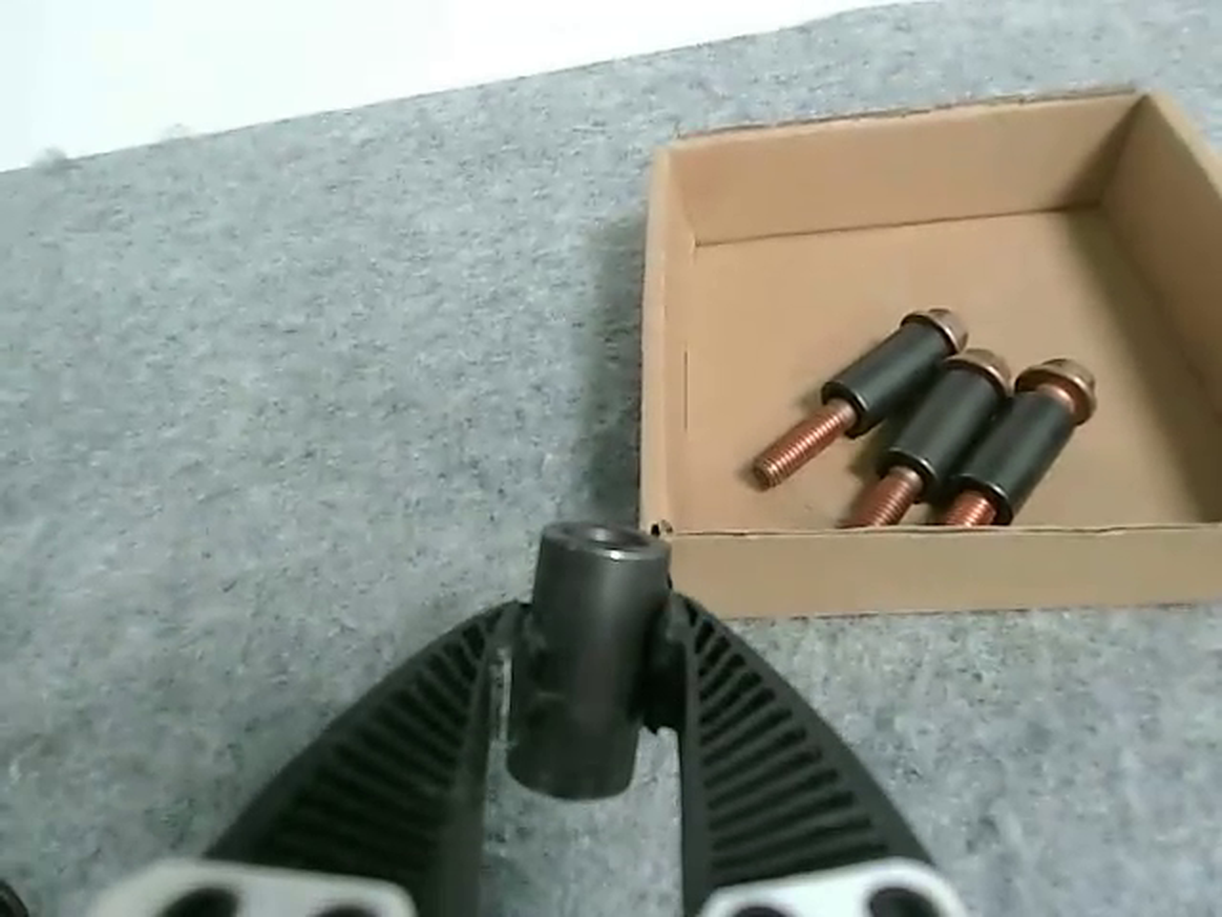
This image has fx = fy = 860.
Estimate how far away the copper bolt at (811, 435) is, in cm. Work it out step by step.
Physical size ≈ 3.3 cm
Edges: (757, 477), (851, 405)
Apparent size = sqrt((851 - 757)^2 + (477 - 405)^2) = 118 px
Distance = focal length * physical size / apparent size = 860 * 3.3 / 118 = 24.1 cm
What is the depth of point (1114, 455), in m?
0.225
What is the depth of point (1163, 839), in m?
0.168
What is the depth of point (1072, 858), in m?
0.168
